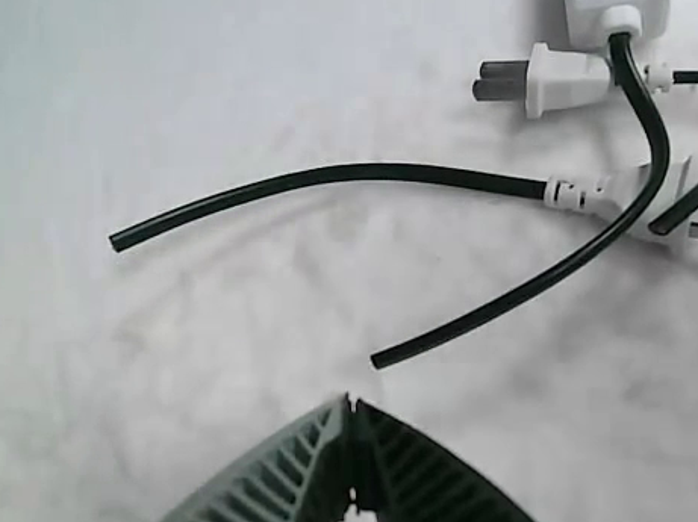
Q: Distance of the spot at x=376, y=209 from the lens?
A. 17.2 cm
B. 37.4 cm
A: A
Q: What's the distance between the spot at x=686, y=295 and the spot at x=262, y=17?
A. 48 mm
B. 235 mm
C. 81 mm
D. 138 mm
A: D
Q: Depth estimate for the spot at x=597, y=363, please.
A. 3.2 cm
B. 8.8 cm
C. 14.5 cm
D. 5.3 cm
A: C
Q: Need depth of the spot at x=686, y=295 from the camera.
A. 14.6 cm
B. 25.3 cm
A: A
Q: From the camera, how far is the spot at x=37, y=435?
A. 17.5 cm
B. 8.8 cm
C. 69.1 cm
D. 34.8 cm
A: A
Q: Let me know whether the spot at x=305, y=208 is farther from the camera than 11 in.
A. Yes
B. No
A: B
